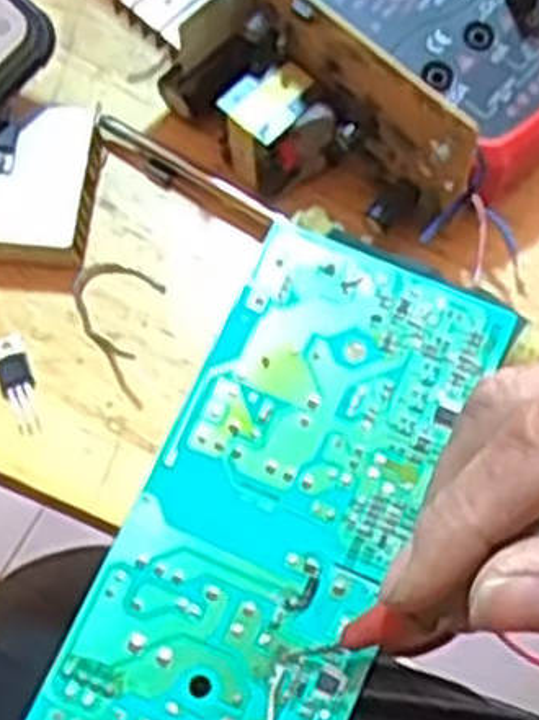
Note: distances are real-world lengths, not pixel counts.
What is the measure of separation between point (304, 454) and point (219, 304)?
0.07 m

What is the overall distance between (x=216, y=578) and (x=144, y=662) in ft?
0.09

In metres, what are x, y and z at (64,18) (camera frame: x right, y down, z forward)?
(-0.068, -0.114, 0.412)

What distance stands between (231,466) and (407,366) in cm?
5.3

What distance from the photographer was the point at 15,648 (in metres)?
0.40

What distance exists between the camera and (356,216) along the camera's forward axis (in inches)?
15.06

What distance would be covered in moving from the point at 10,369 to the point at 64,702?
111mm

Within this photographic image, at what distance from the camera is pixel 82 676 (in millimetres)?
300

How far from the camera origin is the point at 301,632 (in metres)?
0.30

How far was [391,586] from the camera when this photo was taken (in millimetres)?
265

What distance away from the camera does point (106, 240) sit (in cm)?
38.5

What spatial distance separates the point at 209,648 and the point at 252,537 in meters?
0.03

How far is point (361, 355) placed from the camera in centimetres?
32.2

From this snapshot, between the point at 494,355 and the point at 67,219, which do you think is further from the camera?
the point at 67,219

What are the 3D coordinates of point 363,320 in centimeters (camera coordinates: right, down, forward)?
(2.5, -1.0, 32.4)

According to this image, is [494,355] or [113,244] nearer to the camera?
[494,355]

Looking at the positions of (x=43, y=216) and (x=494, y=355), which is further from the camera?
(x=43, y=216)

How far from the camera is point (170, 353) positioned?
0.37m

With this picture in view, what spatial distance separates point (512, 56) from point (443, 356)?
0.328 ft

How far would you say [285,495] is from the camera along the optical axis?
0.31 meters

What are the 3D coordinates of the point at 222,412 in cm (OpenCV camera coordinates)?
(-1.2, 1.4, 32.0)
